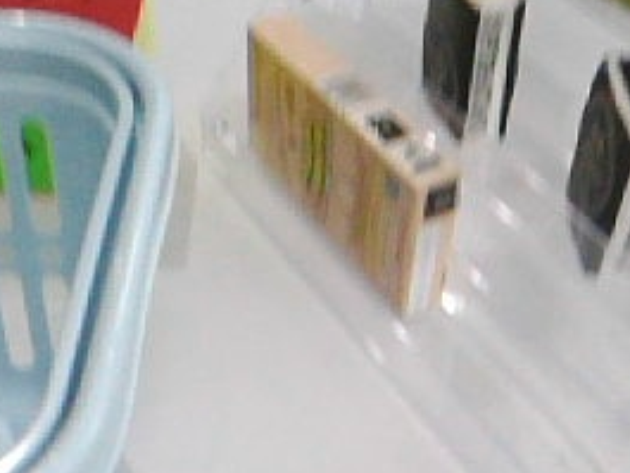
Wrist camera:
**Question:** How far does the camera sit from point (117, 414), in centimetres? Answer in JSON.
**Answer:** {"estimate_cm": 27.4}

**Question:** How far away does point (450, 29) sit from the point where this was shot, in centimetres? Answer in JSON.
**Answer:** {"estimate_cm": 52.2}

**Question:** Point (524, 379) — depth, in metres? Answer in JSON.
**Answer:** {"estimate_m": 0.533}

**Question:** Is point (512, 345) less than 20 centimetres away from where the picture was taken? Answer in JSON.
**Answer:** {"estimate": false}

